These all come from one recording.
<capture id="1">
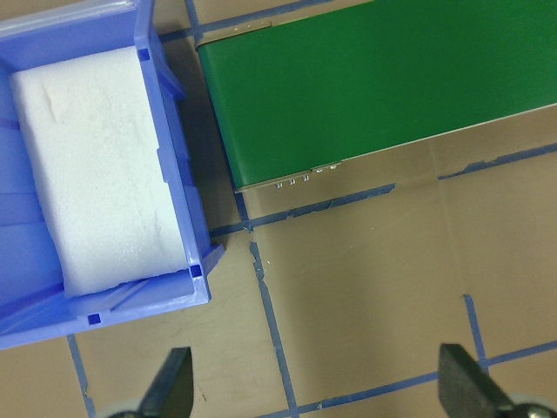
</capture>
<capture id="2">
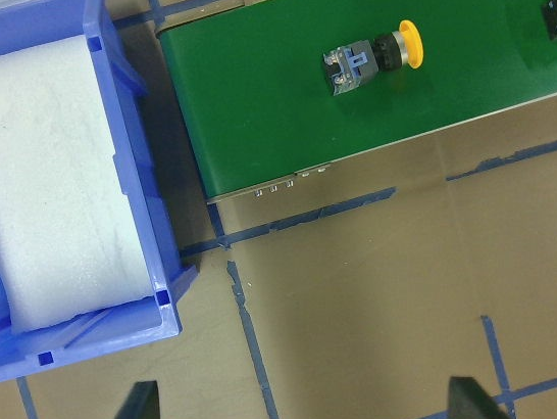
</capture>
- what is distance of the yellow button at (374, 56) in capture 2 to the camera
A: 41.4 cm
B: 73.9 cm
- A: 41.4 cm
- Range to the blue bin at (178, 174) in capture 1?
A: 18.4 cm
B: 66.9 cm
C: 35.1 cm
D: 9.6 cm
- C: 35.1 cm
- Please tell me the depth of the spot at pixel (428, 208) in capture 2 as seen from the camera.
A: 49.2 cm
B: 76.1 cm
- A: 49.2 cm
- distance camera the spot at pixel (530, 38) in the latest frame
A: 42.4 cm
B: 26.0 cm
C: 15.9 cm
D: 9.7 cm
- A: 42.4 cm
